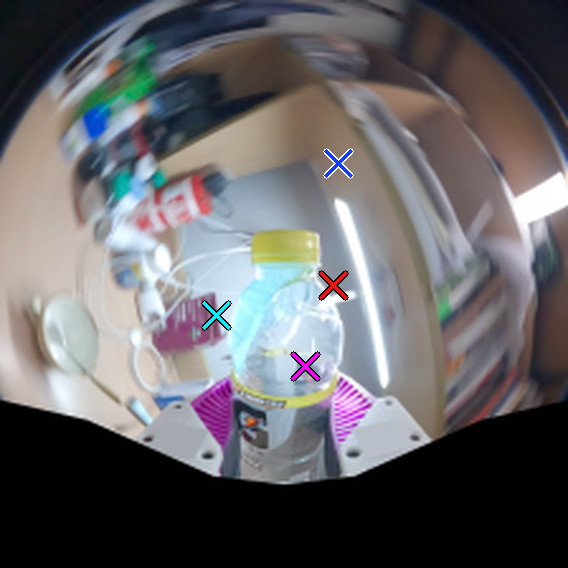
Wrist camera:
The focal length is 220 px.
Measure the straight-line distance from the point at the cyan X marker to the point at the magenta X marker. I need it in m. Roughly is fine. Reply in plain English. They're about 0.36 meters apart.
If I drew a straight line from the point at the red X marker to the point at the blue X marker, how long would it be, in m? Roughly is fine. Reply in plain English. About 0.34 meters, straight-line.
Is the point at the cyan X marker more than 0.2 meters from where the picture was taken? Yes.
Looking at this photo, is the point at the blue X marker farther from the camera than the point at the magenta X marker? Yes.
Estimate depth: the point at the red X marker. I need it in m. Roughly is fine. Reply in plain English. It's 0.61 meters away.
